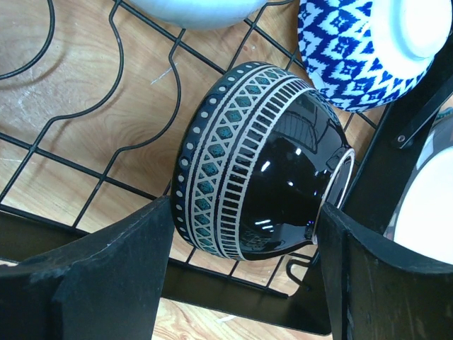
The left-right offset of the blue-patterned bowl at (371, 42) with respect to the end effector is 7.6 cm to the right.
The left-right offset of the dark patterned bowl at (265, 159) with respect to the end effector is 0.9 cm to the right.
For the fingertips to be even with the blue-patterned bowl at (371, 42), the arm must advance 9.6 cm.
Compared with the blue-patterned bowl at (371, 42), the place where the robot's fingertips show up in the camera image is lower.
